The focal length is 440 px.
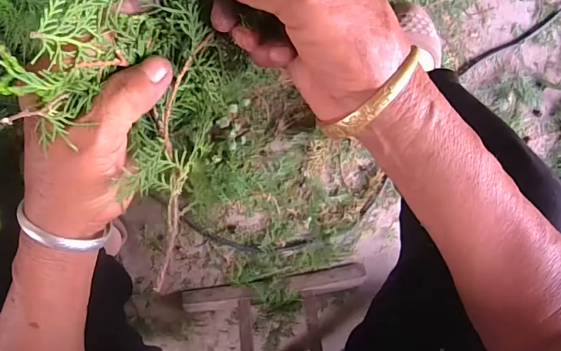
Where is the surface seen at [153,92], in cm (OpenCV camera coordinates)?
(-6.3, -4.1, 20.8)

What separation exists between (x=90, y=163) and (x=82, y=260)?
2.93 inches

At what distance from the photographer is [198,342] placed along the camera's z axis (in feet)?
2.529

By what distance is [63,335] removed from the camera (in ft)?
0.768

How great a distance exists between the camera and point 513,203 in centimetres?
20.7

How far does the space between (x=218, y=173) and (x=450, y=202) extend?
0.501 m

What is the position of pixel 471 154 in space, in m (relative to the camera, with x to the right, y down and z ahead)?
(0.094, -0.007, 0.199)

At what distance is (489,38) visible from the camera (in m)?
0.675

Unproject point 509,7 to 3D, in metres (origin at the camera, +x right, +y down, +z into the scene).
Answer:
(0.419, -0.262, 0.650)

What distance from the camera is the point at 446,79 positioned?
0.418 metres

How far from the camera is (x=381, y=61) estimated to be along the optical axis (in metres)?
0.178

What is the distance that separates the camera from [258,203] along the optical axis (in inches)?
28.45

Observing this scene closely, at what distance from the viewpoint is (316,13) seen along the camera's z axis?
0.551ft

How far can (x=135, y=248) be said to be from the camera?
28.20 inches

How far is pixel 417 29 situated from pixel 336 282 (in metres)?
0.424
